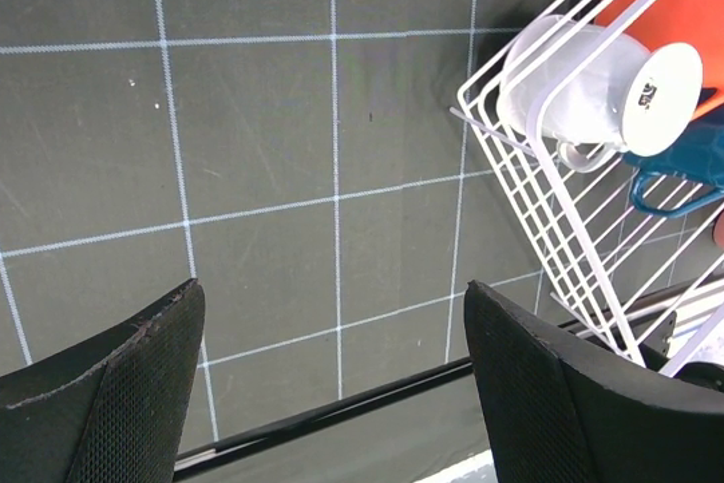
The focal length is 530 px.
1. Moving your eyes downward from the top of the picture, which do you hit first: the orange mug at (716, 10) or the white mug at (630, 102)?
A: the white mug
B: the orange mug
B
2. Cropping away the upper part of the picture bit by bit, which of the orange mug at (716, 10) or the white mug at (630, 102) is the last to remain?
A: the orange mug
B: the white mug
B
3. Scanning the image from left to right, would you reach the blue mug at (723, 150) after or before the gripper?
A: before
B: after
B
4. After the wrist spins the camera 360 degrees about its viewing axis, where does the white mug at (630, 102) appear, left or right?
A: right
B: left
A
